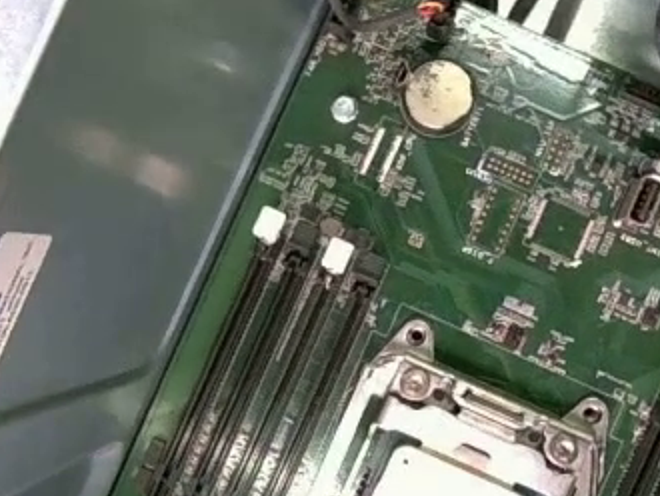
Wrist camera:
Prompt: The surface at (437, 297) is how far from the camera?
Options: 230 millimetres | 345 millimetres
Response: 230 millimetres

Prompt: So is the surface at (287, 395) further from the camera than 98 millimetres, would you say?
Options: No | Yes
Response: Yes

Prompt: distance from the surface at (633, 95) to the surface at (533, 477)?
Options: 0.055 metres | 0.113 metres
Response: 0.113 metres

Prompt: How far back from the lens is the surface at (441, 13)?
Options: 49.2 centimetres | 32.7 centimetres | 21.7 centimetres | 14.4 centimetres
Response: 21.7 centimetres

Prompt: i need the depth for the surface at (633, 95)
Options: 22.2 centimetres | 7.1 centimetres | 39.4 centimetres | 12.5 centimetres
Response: 22.2 centimetres

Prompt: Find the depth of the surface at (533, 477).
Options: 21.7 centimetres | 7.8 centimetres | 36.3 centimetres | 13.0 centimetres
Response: 21.7 centimetres

